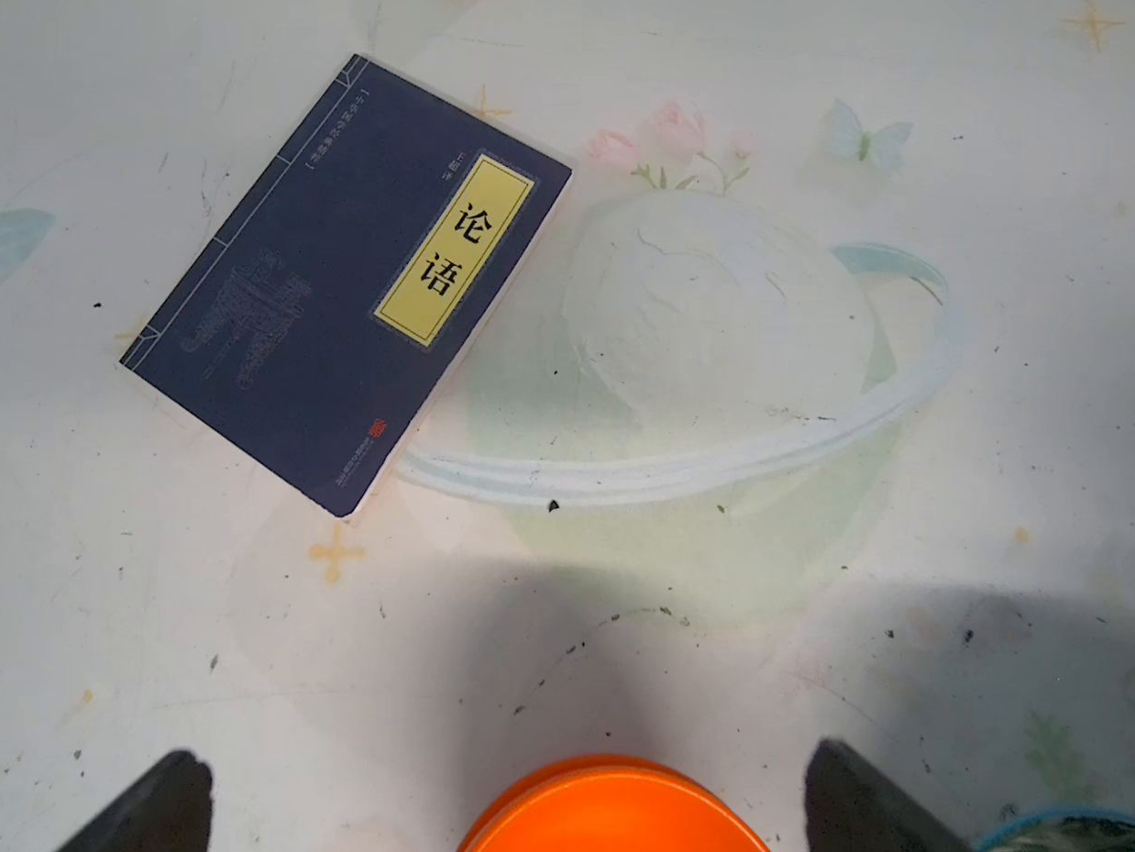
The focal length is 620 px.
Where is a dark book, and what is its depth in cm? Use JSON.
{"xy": [347, 281], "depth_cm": 28.2}
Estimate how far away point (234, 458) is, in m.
0.270
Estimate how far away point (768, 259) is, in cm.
29.2
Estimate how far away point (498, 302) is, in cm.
28.7
